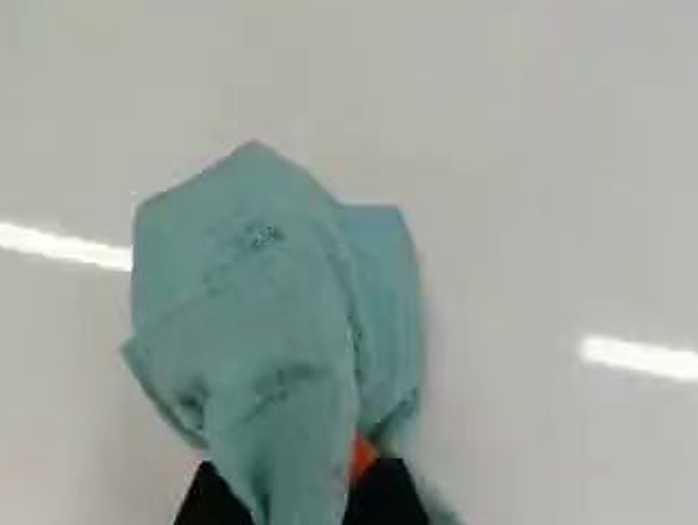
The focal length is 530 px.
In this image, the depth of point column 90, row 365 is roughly 199 millimetres.
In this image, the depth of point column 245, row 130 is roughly 258 millimetres.
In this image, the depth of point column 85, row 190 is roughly 237 millimetres.
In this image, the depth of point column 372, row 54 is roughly 282 millimetres.
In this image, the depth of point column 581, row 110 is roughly 274 millimetres.
